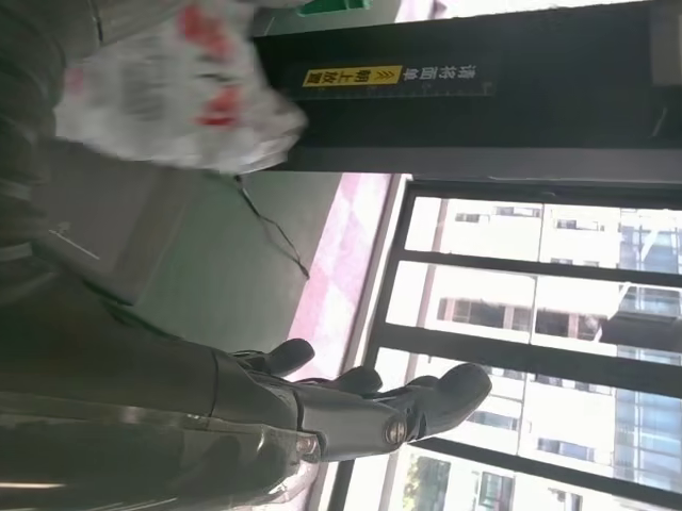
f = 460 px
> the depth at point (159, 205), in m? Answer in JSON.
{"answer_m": 0.432}
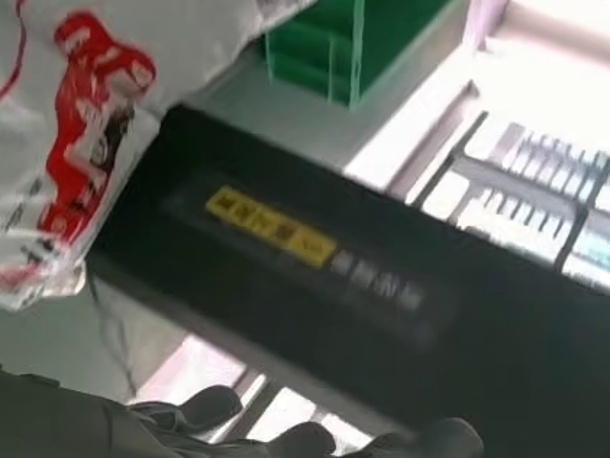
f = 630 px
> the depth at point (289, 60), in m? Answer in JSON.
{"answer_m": 0.664}
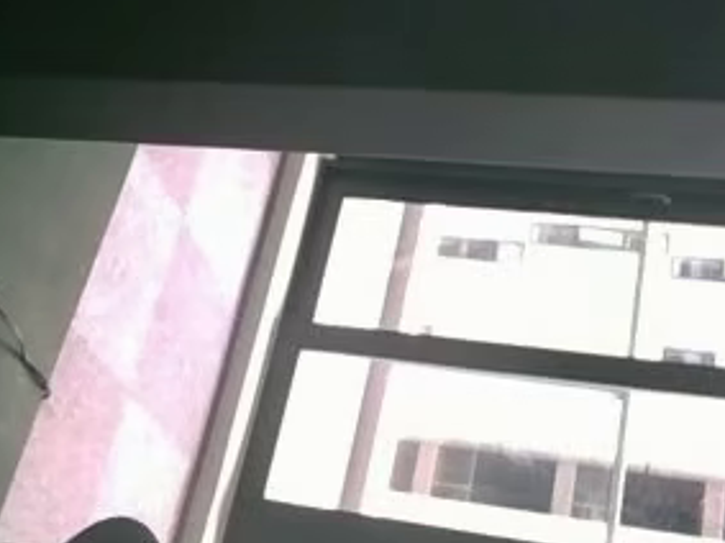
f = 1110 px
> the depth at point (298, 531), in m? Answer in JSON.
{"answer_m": 3.014}
